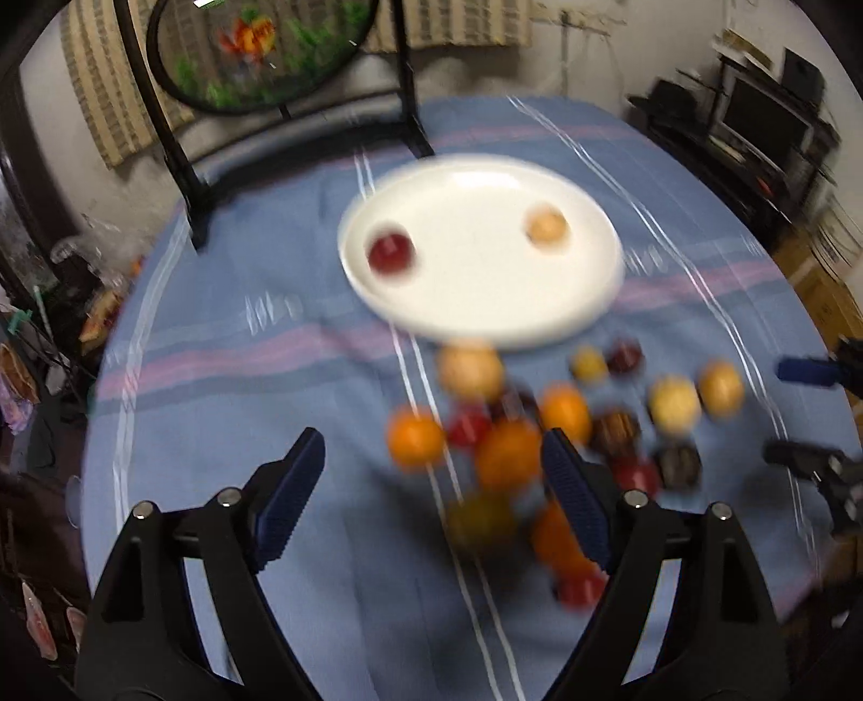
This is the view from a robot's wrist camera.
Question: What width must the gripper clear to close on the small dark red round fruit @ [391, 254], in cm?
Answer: 3.8 cm

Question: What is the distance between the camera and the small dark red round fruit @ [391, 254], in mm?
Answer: 261 mm

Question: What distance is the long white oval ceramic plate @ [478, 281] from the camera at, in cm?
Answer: 27.7 cm

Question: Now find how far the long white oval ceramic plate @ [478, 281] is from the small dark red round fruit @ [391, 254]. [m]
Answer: 0.077 m

